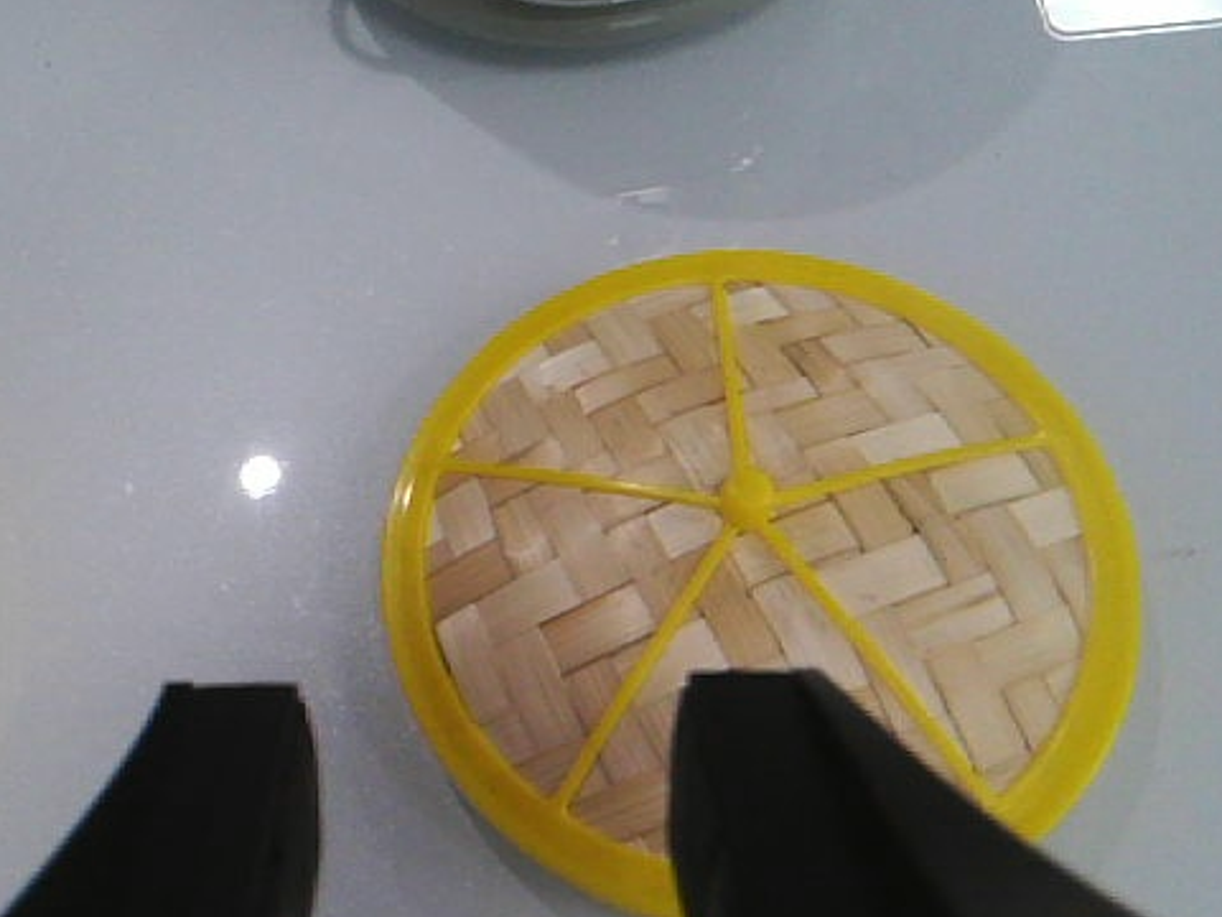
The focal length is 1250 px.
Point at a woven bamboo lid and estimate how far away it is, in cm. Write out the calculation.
Position in the image: (752, 459)
Edge pixels: (398, 657), (1113, 482)
Size in the image = √((1113 - 398)² + (657 - 482)²) = 736 px
Physical size ≈ 22.0 cm
Distance from the camera = focal length · physical size / size in the image = 1250 · 22.0 / 736 = 37.4 cm
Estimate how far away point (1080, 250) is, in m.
0.444
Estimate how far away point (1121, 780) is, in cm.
35.7
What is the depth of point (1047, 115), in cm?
47.5
